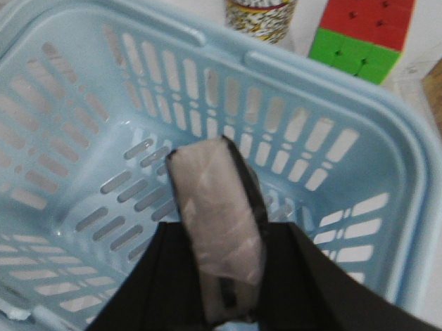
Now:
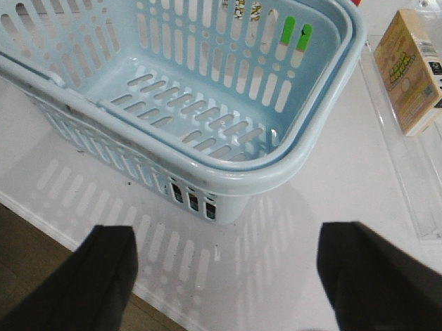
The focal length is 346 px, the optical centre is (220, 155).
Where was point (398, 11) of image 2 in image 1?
out of view
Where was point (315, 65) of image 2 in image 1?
[362, 173]
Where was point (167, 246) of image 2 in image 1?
out of view
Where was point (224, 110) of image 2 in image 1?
hidden
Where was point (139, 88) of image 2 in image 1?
[139, 160]
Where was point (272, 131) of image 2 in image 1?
[303, 207]
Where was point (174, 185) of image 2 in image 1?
out of view
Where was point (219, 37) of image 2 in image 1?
[230, 115]
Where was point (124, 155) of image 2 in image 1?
hidden
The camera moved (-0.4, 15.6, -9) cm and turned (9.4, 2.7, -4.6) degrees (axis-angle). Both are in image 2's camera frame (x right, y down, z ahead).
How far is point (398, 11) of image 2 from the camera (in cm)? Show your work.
Same point in image 1: out of view, so can't triangulate
Estimated depth ≈ 47.1 cm
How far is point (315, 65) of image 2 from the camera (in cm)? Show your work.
Same point in image 1: (362, 173)
Lens distortion: small
Corrected for the turn = (362, 173) rotated by (-9.4, -2.7, 4.6) degrees = (342, 241)
Shift in y = 241 - 65 = 176 px
Pixels from centre = 241 - 155 = 86 px
Depth = (focal length · move down - pixels from centre · move ahead) / shift = (346 · 15.6 - 86 · (-9)) / 176 = (5397.6 - (-774)) / 176 = 6171.6 / 176 = 35.1 cm
